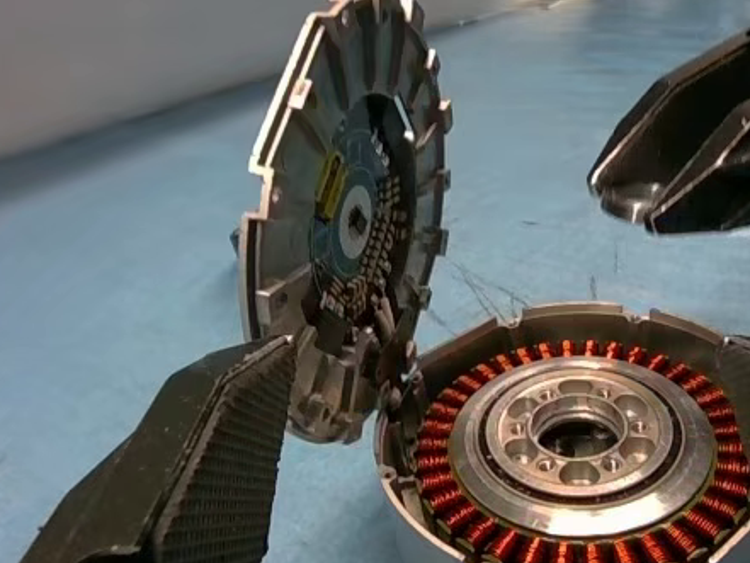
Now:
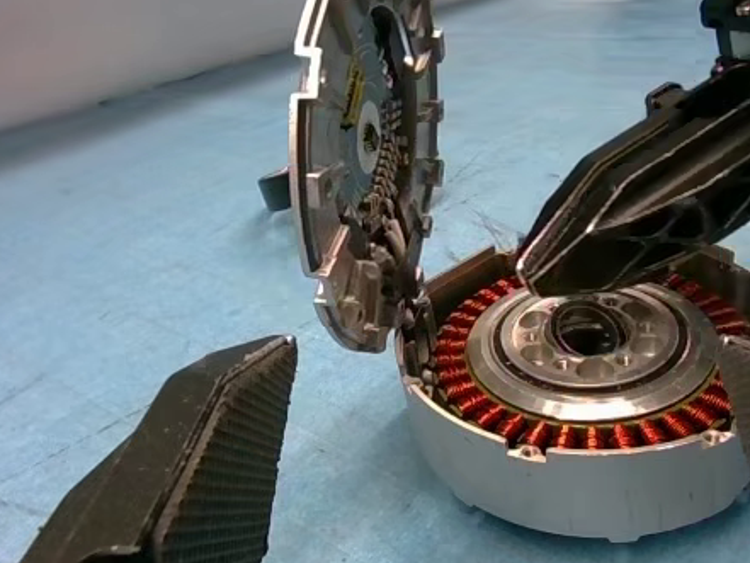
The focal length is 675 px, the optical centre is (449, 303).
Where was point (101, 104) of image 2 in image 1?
[64, 141]
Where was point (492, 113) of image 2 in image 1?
[467, 154]
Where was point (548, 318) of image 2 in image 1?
[537, 408]
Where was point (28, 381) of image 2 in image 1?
out of view
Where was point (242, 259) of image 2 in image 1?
[214, 319]
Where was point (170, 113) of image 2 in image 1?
[137, 151]
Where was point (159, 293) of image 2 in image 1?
[127, 359]
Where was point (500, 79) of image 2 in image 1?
[474, 116]
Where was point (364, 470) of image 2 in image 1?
out of view
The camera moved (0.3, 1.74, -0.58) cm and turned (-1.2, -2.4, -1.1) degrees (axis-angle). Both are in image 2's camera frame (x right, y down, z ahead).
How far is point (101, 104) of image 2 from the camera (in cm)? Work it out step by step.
Match in image 1: (64, 141)
Lens distortion: small
With the camera's turn undone = (64, 141) rotated by (1.2, 2.4, 1.1) degrees = (102, 123)
Parallax in y = 123 - 104 = 19 px
Pixels from centre = 123 - 303 = -180 px
Depth = (focal length × move down - pixels from centre × move ahead) / parallax = (675 × 1.74 - (-180) × (-0.58)) / 19 = (1174.5 - 104.4) / 19 = 1070.1 / 19 = 56.3 cm
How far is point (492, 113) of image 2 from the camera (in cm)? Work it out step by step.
Match in image 1: (467, 154)
Lens distortion: small
With the camera's turn undone = (467, 154) rotated by (1.2, 2.4, 1.1) degrees = (499, 139)
Parallax in y = 139 - 113 = 26 px
Pixels from centre = 139 - 303 = -164 px
Depth = (focal length × move down - pixels from centre × move ahead) / parallax = (675 × 1.74 - (-164) × (-0.58)) / 26 = (1174.5 - 95.12) / 26 = 1079.38 / 26 = 41.5 cm
